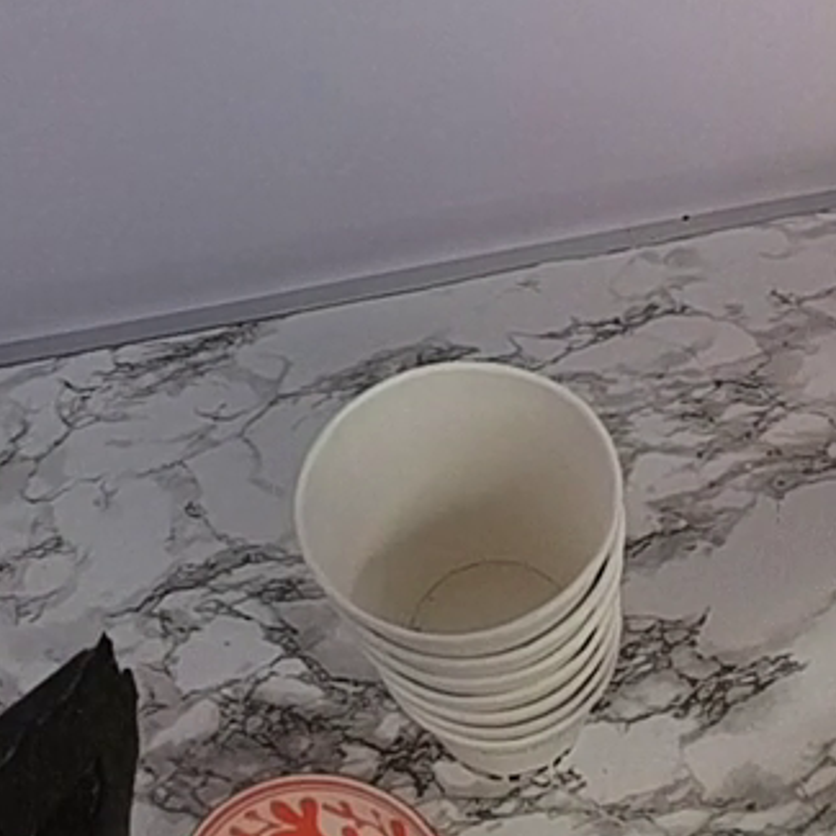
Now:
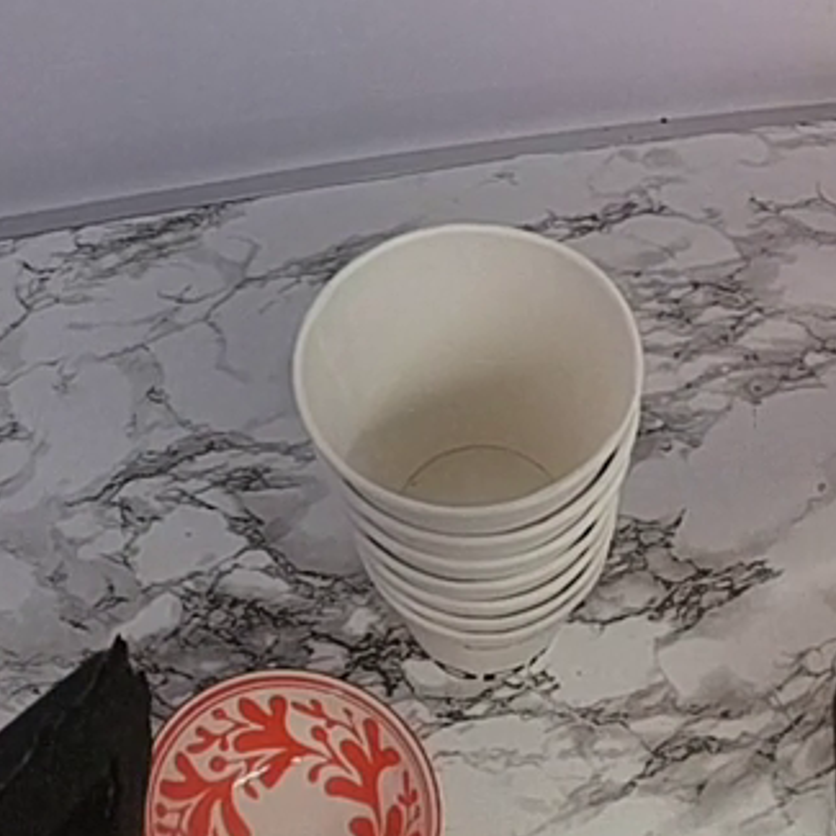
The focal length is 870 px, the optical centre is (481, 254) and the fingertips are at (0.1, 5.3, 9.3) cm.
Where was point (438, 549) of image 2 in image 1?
[445, 670]
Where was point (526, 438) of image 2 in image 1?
[530, 554]
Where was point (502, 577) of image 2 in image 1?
[512, 689]
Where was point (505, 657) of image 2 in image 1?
[525, 759]
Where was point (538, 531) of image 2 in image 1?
[541, 644]
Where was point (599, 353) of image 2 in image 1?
[584, 475]
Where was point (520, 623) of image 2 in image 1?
[535, 729]
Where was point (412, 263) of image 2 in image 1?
[408, 400]
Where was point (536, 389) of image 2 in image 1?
[537, 510]
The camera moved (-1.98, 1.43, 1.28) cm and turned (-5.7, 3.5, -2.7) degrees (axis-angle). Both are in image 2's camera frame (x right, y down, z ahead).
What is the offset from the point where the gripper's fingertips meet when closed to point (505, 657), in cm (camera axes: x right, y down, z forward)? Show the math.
In image 1: (525, 759)
Lens distortion: noticeable, but triangulation still works here
Corrected for the turn = (525, 759) rotated by (5.7, -3.5, 2.7) degrees = (450, 649)
Disparity in x = 450 - 505 = -55 px
Pixels from centre = 450 - 481 = -31 px
Depth = (focal length * move right - pixels from centre * move ahead) / disparity = (870 * (-1.98) - (-31) * 1.28) / (-55) = (-1722.6 - (-39.68)) / (-55) = -1682.92 / (-55) = 30.6 cm
Right of the camera ~ 0.9 cm
Down from the camera ~ 15.2 cm
From the fingertips = (right, down, depth) - fingertips = (0.9, 15.2, 30.6) - (0.1, 5.3, 9.3) = (0.8, 9.9, 21.3) cm
Would closing now pinch that exact spot? no
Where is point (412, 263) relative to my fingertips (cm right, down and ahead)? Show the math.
In image 1: (408, 400)
Lens distortion: small
Corrected for the turn = (408, 400) rotated by (5.7, -3.5, 2.7) degrees = (351, 308)
Disparity in x = 351 - 412 = -61 px
Pixels from centre = 351 - 481 = -130 px
Depth = (focal length * move right - pixels from centre * move ahead) / disparity = (870 * (-1.98) - (-130) * 1.28) / (-61) = (-1722.6 - (-166.4)) / (-61) = -1556.2 / (-61) = 25.5 cm
Right of the camera = (x - centre x) * depth / focal length = (412 - 481) * 25.5 / 870 = -2.0 cm
Down from the camera = (y - centre y) * depth / focal length = (263 - 254) * 25.5 / 870 = 0.3 cm
From the fingertips = (right, down, depth) - fingertips = (-2.0, 0.3, 25.5) - (0.1, 5.3, 9.3) = (-2.1, -5.0, 16.2) cm
Would closing now pinch that exact spot? no
